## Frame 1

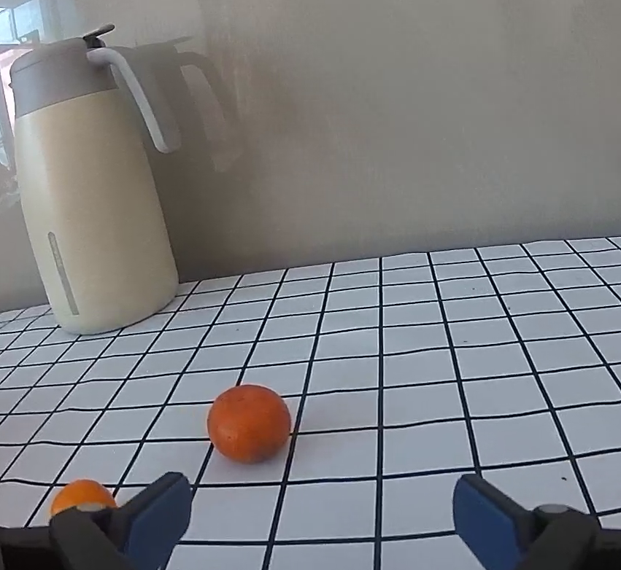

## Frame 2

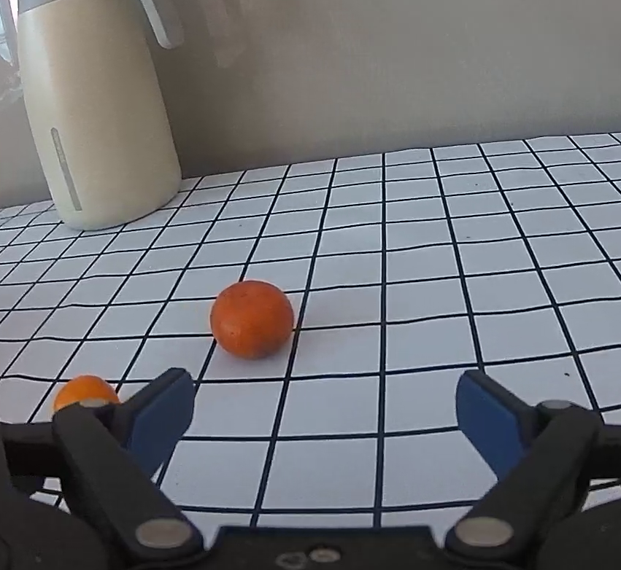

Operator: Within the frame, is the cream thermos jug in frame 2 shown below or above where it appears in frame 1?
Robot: Above
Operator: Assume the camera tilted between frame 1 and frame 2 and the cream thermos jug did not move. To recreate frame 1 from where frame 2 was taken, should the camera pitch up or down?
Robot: Up
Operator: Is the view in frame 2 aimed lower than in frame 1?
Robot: Yes
